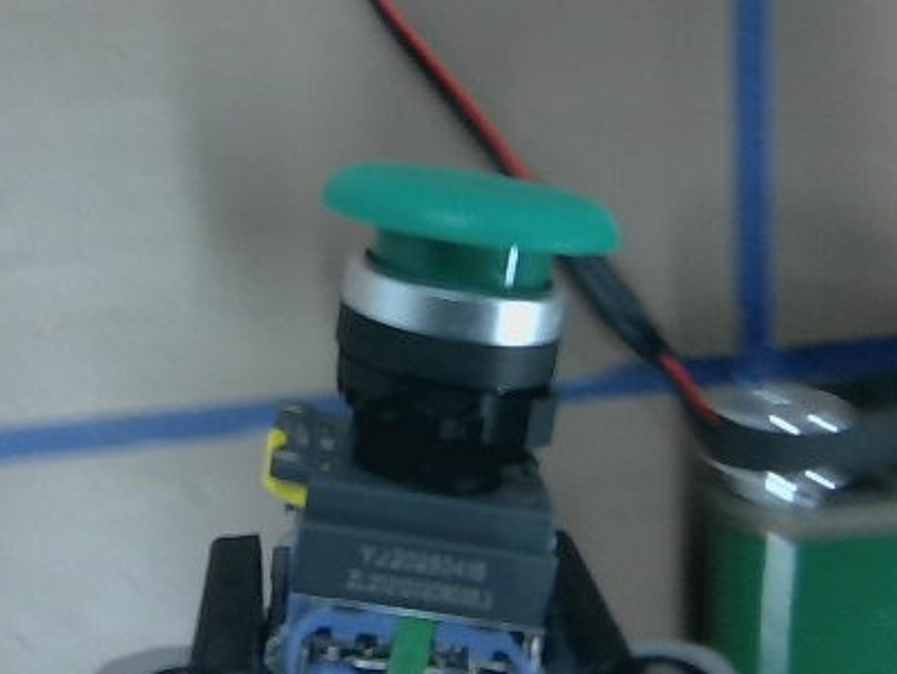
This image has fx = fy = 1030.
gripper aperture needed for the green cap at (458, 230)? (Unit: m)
0.016 m
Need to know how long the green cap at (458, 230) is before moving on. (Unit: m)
0.036 m
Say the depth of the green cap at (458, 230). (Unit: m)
0.135 m
